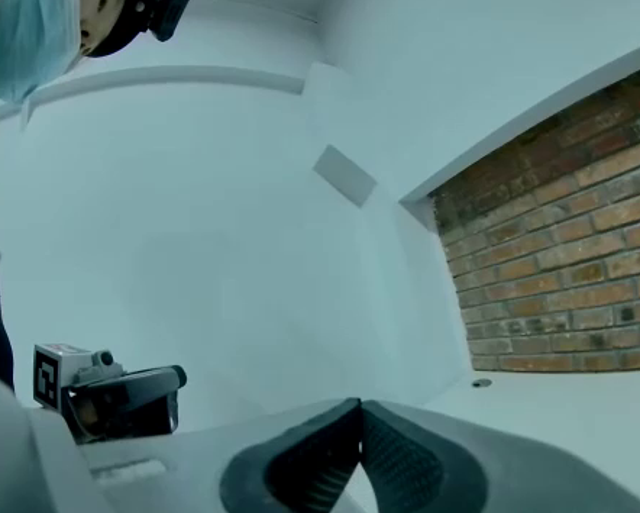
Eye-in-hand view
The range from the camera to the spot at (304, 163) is 85 cm.
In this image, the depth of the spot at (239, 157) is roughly 79 cm.
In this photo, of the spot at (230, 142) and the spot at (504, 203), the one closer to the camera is the spot at (504, 203).
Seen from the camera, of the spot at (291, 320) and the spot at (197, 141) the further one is the spot at (197, 141).
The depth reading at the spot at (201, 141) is 77 cm.
